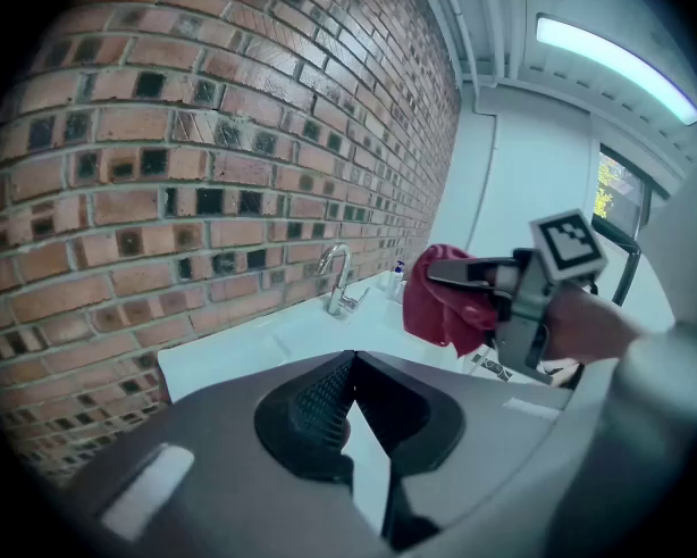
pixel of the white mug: Not found
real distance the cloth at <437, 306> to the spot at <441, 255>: 0.069 meters
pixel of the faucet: <339, 276>
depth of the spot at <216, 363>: 0.296 meters
